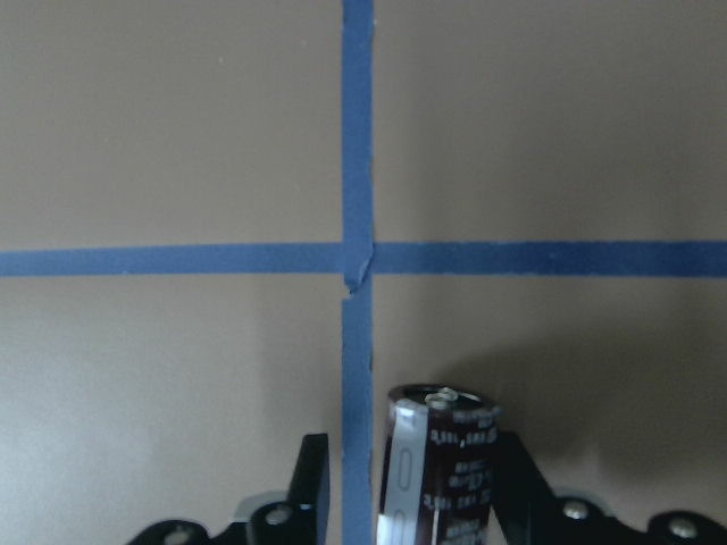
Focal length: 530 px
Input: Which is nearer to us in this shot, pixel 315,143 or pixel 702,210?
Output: Pixel 702,210.
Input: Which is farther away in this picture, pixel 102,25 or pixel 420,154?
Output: Pixel 102,25.
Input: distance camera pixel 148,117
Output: 18.6 cm.
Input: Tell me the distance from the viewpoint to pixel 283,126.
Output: 17.2 cm.
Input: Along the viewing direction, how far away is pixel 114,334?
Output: 19.1 cm.
